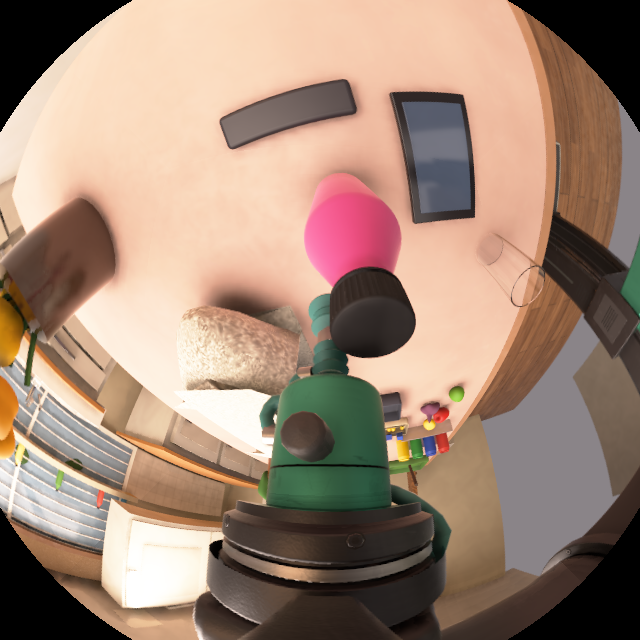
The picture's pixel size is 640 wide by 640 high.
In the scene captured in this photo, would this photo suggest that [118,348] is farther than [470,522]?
No

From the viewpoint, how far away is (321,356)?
0.311 feet

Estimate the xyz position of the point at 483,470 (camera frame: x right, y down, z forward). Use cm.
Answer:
(232.0, 213.6, 205.0)

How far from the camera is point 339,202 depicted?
115 millimetres

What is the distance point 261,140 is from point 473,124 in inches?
10.89

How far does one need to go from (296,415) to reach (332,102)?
285mm

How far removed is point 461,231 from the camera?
0.270 meters

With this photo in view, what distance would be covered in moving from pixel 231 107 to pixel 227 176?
97 millimetres

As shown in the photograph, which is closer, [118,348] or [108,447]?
[118,348]

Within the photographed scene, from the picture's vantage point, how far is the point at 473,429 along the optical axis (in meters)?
2.559

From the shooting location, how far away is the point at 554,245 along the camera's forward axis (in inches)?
16.30

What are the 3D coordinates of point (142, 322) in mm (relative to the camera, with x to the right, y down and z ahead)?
(-432, 6, 425)

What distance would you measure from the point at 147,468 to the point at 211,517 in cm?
147.1

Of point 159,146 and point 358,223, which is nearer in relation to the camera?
point 358,223

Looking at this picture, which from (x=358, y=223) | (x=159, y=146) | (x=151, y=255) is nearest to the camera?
(x=358, y=223)

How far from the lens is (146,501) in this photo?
1.356 m

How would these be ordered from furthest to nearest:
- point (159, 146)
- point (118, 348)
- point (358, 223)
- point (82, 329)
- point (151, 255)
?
point (82, 329)
point (118, 348)
point (151, 255)
point (159, 146)
point (358, 223)

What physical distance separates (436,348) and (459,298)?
139mm

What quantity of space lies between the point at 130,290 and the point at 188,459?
66.62 inches

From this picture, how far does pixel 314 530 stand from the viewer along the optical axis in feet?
0.097

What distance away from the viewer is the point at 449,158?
194 mm

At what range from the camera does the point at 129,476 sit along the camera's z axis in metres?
1.326

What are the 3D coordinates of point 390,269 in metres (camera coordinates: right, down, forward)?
(0.033, -0.024, 0.099)
